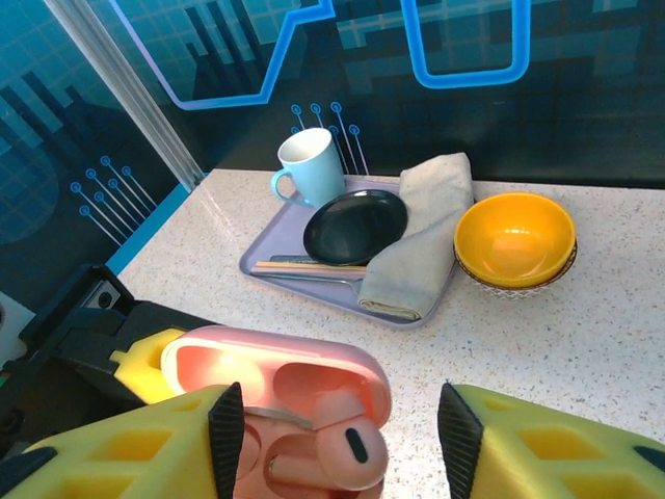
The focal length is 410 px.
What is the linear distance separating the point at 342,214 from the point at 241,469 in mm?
502

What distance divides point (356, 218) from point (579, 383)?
0.333m

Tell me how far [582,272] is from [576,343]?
0.088m

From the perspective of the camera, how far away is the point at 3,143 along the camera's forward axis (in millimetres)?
616

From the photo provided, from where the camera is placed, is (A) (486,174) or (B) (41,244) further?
(B) (41,244)

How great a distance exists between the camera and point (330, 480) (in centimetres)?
9.9

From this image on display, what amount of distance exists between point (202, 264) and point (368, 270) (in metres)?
0.312

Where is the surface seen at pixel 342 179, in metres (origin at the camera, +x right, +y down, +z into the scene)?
(0.013, -0.114, 0.625)

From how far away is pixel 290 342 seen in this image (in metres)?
0.109

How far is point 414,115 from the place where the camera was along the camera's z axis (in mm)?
556

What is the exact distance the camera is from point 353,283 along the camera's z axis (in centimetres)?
51.7

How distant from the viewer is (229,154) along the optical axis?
80.6cm

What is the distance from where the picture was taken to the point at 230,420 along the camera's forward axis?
3.33 inches

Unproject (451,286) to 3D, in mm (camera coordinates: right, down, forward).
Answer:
(138, 38, 477)

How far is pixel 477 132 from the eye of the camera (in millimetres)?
533

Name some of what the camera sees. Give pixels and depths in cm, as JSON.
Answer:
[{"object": "salmon-pink charging case", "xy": [278, 364], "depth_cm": 10.8}, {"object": "pale blue mug", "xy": [313, 167], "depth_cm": 57.4}, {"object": "grey cloth", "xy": [421, 234], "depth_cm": 48.7}, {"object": "black plate", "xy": [355, 225], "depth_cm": 57.5}, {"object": "yellow bowl", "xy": [516, 239], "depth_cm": 43.9}, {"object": "lilac tray", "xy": [262, 251], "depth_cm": 62.2}]

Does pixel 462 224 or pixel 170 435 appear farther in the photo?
pixel 462 224

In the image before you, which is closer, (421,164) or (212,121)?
(421,164)
